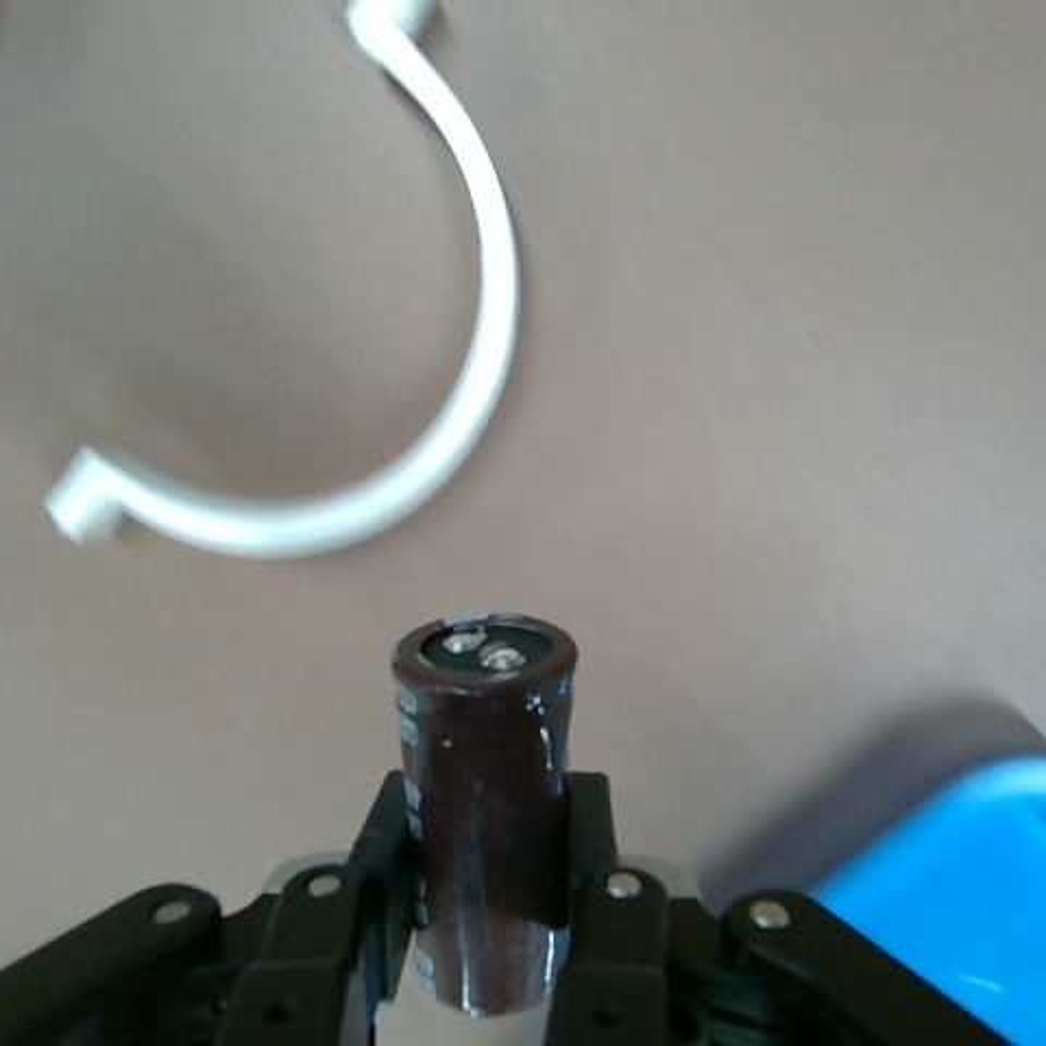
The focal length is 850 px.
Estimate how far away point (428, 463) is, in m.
0.26
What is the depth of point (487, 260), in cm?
24.3
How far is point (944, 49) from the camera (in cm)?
24.4
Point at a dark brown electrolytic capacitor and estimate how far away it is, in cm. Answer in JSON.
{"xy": [484, 680], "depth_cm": 12.3}
